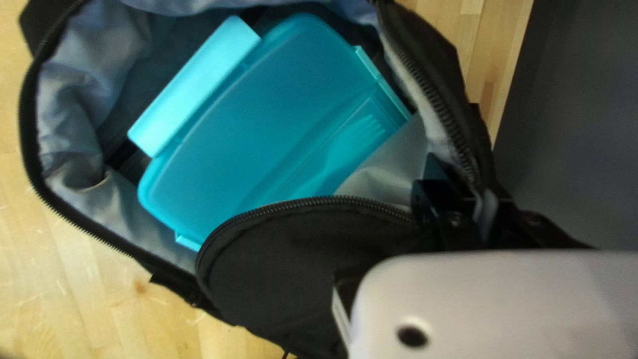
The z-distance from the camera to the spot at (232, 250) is 16.9 cm.
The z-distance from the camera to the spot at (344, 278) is 10.1 cm.
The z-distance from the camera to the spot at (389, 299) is 7.1 cm.
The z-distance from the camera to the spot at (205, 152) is 22.8 cm.
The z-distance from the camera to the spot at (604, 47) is 47.5 cm.
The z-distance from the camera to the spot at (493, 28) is 39.3 cm.
